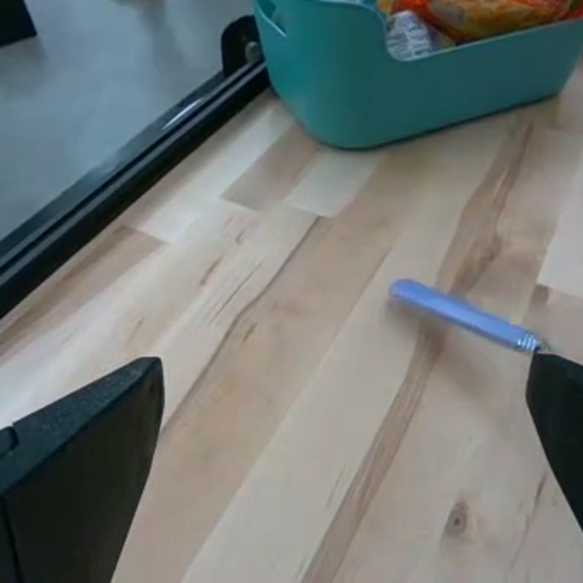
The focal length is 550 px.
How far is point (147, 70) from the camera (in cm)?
243.9
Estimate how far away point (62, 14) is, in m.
2.913
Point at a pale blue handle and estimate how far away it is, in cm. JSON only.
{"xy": [412, 293], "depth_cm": 31.3}
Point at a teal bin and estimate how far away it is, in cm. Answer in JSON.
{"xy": [366, 99], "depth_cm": 38.3}
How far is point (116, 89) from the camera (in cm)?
234.3
